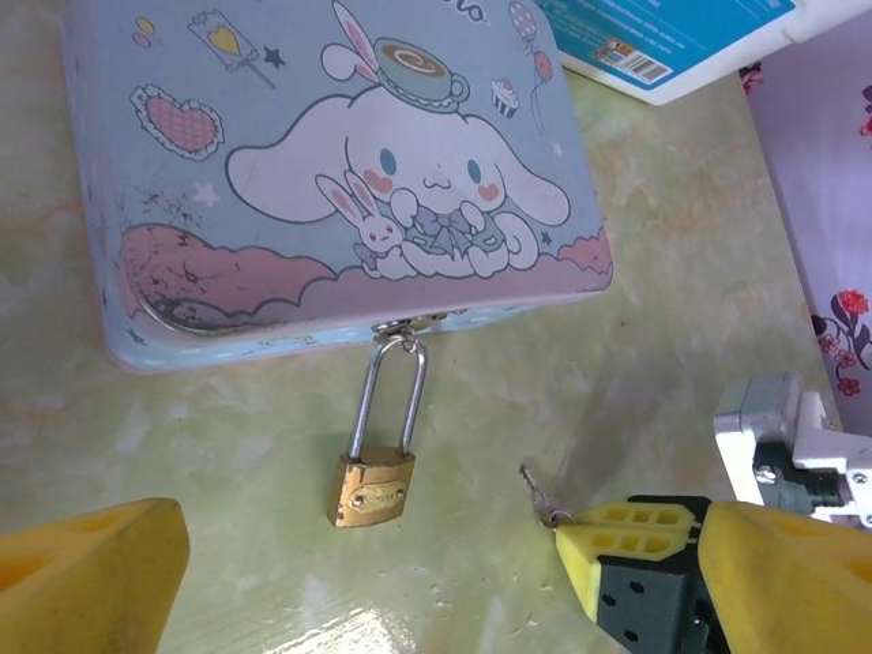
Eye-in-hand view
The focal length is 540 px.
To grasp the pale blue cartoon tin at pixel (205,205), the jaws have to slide left.
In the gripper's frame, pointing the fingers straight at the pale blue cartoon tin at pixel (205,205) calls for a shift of 55 millimetres to the left and 37 millimetres up.
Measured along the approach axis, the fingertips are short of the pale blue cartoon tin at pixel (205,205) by 50 millimetres.
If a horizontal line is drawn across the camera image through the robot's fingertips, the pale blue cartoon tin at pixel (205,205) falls above it.
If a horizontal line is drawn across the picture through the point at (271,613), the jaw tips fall above it.
